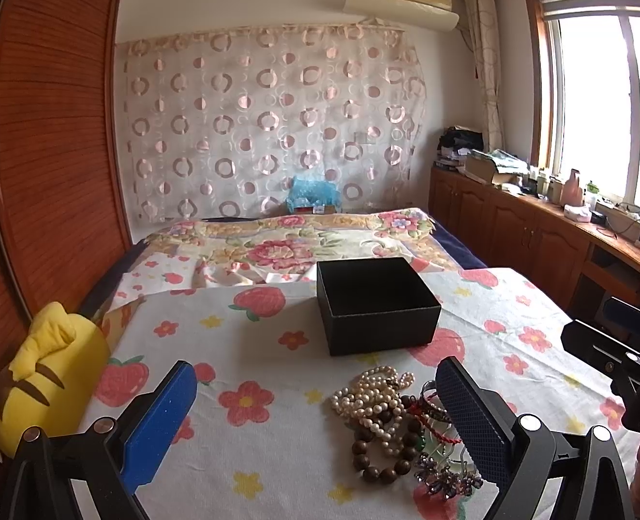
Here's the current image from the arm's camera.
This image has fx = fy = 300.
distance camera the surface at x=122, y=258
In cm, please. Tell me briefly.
Approximately 105.6cm.
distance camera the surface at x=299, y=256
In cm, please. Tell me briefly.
Approximately 119.8cm.
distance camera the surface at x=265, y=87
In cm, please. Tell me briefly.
Approximately 182.1cm.
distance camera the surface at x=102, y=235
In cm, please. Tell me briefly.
Approximately 96.6cm.
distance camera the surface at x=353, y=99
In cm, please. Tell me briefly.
Approximately 195.0cm.
